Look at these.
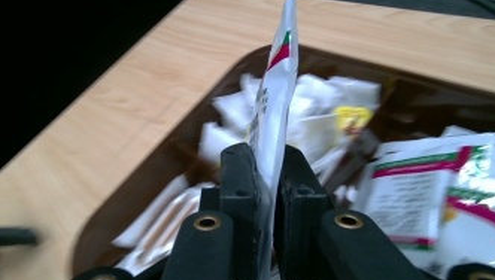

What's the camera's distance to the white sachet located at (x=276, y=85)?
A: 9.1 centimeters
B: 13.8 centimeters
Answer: A: 9.1 centimeters
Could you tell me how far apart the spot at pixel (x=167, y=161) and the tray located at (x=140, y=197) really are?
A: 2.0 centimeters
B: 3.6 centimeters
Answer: B: 3.6 centimeters
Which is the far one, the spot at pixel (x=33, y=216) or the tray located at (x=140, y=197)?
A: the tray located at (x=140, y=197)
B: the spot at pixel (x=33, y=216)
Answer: B: the spot at pixel (x=33, y=216)
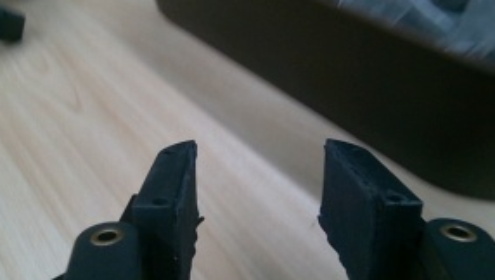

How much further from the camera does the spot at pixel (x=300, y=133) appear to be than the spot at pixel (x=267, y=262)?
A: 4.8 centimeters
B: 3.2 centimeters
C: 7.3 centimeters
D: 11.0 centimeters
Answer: B: 3.2 centimeters
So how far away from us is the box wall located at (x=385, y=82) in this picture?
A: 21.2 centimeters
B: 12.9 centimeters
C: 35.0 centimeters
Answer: B: 12.9 centimeters
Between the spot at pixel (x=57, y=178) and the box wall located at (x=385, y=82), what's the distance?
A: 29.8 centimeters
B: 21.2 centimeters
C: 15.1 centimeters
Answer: C: 15.1 centimeters
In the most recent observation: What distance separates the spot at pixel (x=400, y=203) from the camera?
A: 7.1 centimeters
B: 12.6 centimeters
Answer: A: 7.1 centimeters
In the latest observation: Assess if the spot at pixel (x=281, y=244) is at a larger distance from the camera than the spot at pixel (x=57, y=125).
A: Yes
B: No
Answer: B: No
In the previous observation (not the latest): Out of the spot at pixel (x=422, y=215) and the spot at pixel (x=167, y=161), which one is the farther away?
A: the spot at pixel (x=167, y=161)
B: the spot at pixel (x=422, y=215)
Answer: A: the spot at pixel (x=167, y=161)
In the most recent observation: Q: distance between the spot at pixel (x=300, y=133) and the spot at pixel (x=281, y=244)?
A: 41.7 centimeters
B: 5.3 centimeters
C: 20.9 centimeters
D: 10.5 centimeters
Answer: B: 5.3 centimeters
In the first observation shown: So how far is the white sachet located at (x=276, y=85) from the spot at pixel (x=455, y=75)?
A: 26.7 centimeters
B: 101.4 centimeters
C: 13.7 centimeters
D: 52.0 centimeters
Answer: A: 26.7 centimeters
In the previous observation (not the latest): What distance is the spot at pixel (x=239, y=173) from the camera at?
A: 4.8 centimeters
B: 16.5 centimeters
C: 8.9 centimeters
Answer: C: 8.9 centimeters
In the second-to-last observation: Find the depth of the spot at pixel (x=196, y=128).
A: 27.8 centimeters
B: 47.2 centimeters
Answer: A: 27.8 centimeters
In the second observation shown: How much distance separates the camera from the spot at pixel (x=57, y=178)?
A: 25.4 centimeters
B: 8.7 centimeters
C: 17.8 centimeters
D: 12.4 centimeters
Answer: C: 17.8 centimeters
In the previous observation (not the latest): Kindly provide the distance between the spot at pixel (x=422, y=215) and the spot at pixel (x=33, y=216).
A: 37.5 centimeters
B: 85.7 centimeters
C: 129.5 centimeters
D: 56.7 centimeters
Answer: A: 37.5 centimeters
